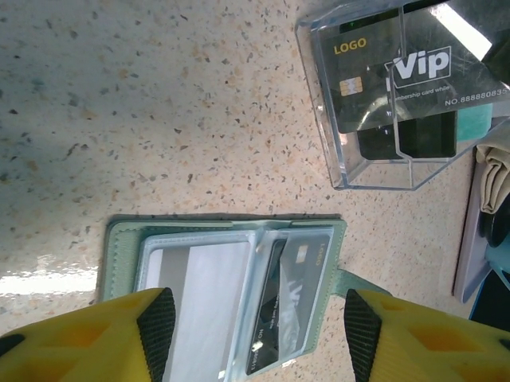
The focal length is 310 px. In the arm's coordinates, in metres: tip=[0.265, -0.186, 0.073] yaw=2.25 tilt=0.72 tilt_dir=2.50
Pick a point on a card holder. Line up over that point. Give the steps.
Card holder: pixel (223, 228)
Going straight down, the gripper lands at: (173, 237)
Offset right in the image ~ 0.028 m
Offset up in the image ~ -0.005 m (as if seen from straight overhead; perspective puts the point's pixel above the landing spot)
Image right, in the arm's axes = (cos(yaw), sin(yaw)) = (cos(2.25), sin(2.25)) = (-0.628, 0.778)
Image up, in the arm's axes = (-sin(yaw), cos(yaw)) = (-0.778, -0.628)
Move = offset right * image right + offset up * image up = 0.028 * (-0.628, 0.778) + (-0.005) * (-0.778, -0.628) = (-0.014, 0.025) m
Target = tip + move = (0.265, -0.186) + (-0.014, 0.025) = (0.251, -0.161) m
Length of the move = sqrt((-0.014)**2 + 0.025**2) = 0.029 m
Lined up already (within 0.02 m)? 0.029 >= 0.02, so no
